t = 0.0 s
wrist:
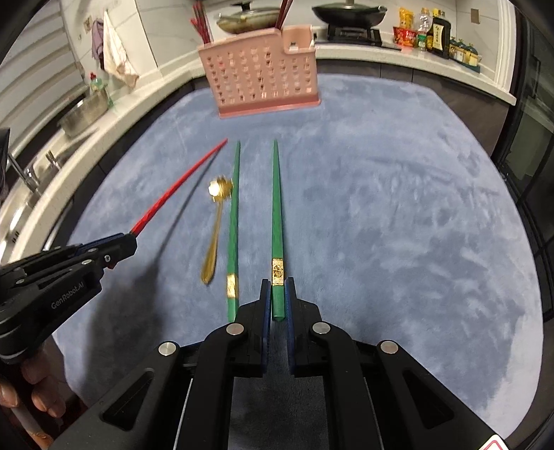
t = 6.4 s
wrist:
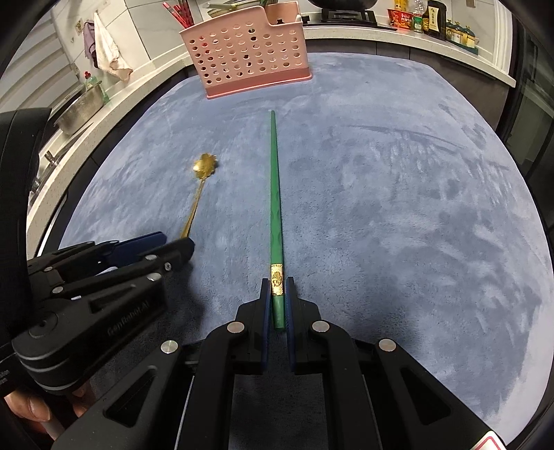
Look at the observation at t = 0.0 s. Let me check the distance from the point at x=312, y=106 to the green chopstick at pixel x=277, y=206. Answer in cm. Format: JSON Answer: {"answer_cm": 23.4}
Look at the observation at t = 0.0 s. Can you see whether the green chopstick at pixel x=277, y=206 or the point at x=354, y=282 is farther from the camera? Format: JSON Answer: {"answer": "green chopstick at pixel x=277, y=206"}
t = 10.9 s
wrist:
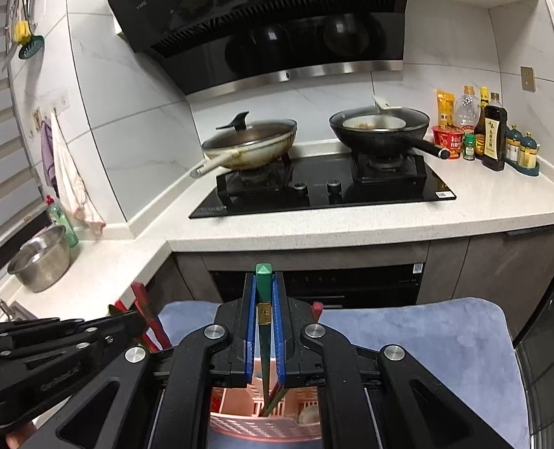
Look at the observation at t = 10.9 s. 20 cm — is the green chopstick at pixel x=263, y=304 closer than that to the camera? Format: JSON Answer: {"answer": true}
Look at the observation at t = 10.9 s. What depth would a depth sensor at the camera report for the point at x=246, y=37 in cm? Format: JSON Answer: {"answer_cm": 70.1}
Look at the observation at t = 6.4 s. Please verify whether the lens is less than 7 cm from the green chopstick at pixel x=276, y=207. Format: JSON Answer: {"answer": false}
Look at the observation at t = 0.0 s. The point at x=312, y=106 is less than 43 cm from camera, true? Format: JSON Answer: {"answer": true}
